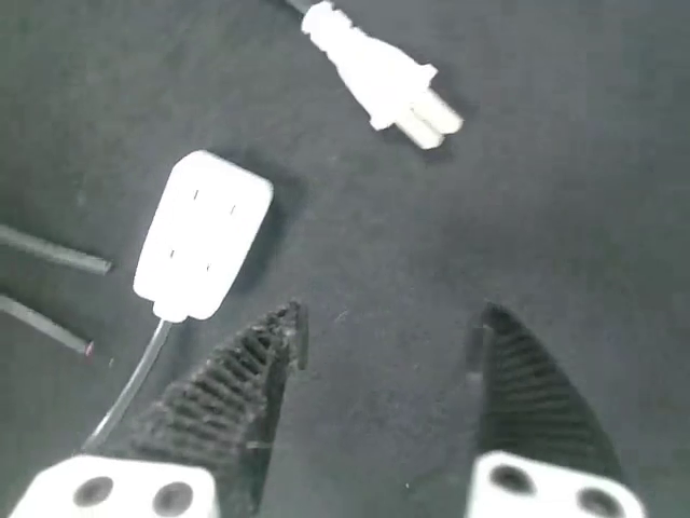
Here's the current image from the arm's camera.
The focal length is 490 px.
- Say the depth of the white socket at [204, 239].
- About 15.7 cm.
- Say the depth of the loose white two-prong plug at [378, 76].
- About 14.2 cm.
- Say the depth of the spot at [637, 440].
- About 21.1 cm.
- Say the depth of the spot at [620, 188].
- About 16.9 cm.
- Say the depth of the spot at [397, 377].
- About 19.6 cm.
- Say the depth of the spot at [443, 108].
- About 14.5 cm.
